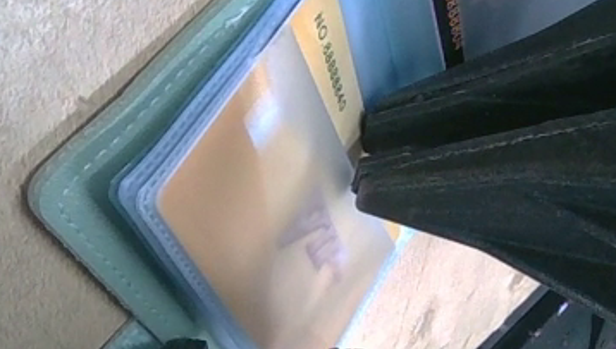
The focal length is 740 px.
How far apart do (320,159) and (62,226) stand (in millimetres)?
56

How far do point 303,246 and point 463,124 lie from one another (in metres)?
0.042

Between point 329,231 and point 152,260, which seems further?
point 329,231

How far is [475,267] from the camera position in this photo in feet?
0.870

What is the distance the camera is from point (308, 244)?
15.7 cm

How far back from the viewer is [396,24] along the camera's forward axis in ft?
0.491

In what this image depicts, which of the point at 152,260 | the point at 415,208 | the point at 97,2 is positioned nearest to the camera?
the point at 97,2

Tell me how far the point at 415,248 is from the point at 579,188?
94 millimetres

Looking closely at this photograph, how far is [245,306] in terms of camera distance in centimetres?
14.6

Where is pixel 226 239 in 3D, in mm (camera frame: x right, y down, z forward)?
(-15, 12, 132)

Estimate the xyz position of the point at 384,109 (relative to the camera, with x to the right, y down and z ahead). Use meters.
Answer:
(0.016, -0.013, 0.159)

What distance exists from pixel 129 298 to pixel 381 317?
0.110 metres

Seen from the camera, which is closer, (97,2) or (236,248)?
(97,2)

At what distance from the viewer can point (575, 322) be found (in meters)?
0.399

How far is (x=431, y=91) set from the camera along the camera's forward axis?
152mm

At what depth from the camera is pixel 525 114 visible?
0.483ft

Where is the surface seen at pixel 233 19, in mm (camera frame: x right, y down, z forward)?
(-12, -25, 123)

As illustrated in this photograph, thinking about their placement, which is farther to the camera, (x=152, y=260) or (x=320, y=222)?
(x=320, y=222)

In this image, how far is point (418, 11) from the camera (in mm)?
144

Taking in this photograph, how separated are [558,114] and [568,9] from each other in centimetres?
3.8

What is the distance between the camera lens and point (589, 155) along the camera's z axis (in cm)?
12.2

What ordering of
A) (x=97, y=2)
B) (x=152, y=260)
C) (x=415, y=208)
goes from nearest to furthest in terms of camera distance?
1. (x=97, y=2)
2. (x=152, y=260)
3. (x=415, y=208)
